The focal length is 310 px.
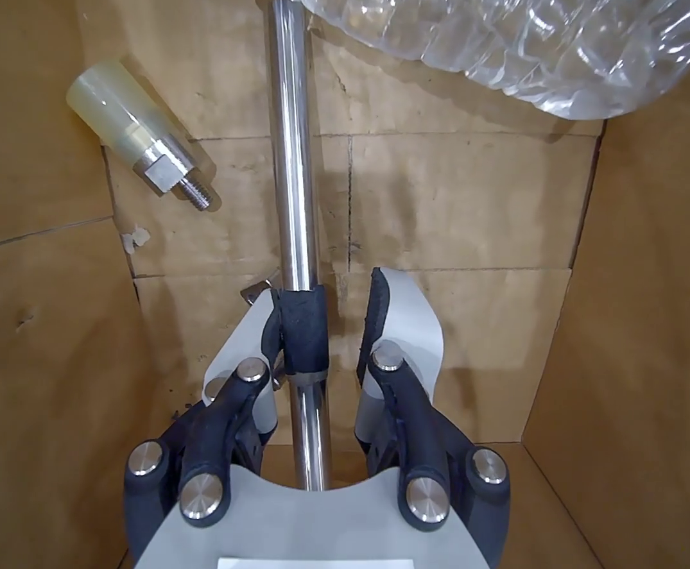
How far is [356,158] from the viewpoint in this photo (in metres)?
0.134

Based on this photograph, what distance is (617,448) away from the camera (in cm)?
12.8

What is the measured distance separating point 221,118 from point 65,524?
177 millimetres

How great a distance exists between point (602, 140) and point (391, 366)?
142mm

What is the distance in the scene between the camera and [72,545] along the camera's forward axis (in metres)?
0.110

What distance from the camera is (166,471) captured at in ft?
0.210

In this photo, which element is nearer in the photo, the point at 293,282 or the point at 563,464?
the point at 293,282

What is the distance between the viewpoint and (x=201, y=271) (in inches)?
5.81

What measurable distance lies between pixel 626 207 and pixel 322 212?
127 mm

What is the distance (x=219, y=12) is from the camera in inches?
4.38

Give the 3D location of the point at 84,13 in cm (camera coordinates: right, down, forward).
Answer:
(-10.1, -10.6, 10.8)

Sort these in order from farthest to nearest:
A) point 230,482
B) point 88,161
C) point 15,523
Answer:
point 88,161 → point 15,523 → point 230,482

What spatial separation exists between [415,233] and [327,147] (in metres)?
0.055

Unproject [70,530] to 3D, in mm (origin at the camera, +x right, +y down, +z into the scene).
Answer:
(-113, 101, 111)

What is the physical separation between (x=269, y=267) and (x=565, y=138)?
14.4 centimetres

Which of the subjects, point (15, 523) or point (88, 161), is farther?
point (88, 161)

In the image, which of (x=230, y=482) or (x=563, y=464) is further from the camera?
(x=563, y=464)

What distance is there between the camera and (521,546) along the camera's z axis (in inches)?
5.40

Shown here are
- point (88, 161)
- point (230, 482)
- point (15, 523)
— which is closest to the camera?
point (230, 482)

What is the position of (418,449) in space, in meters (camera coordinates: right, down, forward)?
(0.015, 0.036, 0.066)

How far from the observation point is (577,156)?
137 millimetres

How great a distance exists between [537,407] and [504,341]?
0.162ft

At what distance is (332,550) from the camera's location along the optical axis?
0.053 m
